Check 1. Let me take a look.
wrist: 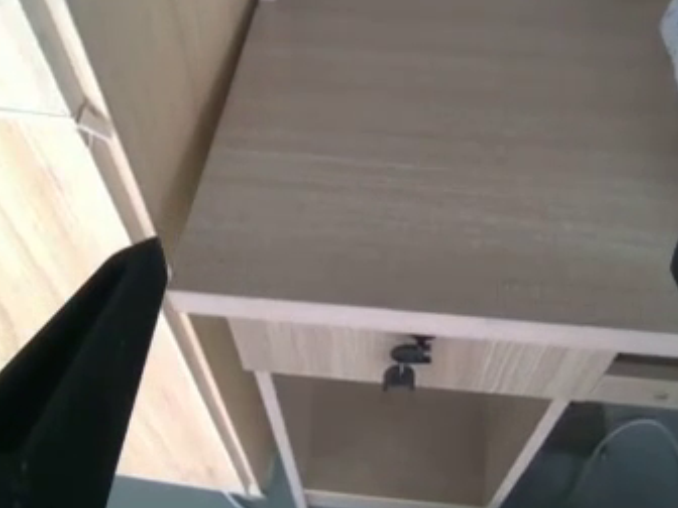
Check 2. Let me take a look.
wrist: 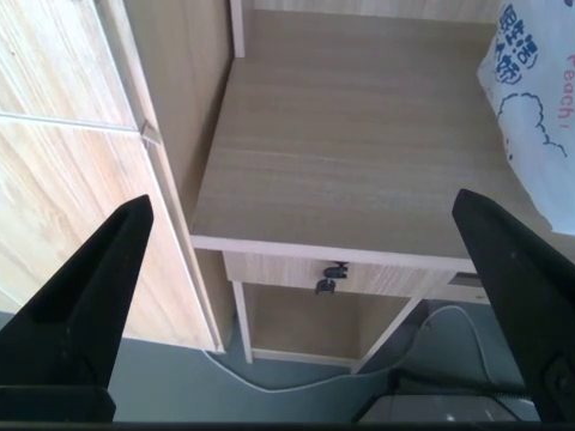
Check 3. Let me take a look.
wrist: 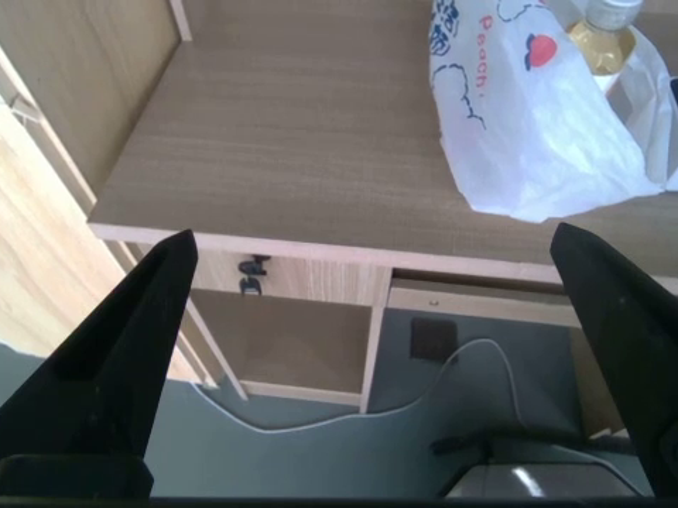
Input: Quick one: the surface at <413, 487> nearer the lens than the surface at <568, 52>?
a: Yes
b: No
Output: b
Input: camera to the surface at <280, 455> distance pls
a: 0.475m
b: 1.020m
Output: b
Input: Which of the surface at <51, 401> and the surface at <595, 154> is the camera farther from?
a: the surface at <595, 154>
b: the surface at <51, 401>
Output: a
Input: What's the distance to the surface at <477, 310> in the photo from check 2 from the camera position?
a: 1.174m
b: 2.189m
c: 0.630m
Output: a
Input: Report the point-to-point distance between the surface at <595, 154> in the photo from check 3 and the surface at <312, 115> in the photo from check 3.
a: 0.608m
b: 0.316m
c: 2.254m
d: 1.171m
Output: b
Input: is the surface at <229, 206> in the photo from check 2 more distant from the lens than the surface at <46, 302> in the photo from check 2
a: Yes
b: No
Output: a
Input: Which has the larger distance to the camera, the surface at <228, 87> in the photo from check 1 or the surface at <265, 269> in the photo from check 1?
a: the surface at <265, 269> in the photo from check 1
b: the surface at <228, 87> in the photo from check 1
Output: b
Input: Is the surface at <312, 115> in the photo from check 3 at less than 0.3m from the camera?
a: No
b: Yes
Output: a
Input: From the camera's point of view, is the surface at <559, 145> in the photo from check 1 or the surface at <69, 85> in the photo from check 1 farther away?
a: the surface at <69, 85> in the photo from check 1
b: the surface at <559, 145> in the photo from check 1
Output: b
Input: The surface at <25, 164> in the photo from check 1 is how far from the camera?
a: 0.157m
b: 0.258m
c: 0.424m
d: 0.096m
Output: c
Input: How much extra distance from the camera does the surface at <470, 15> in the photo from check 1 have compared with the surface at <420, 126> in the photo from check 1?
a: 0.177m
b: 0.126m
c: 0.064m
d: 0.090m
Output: d
